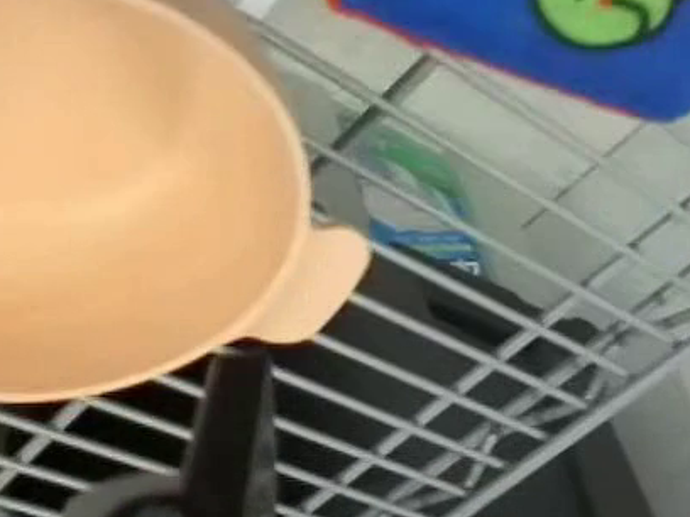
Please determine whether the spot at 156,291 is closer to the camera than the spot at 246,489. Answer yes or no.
no
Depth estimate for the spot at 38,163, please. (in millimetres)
about 289 millimetres
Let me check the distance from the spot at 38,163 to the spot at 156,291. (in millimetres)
about 40 millimetres
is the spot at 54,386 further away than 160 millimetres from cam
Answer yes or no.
yes
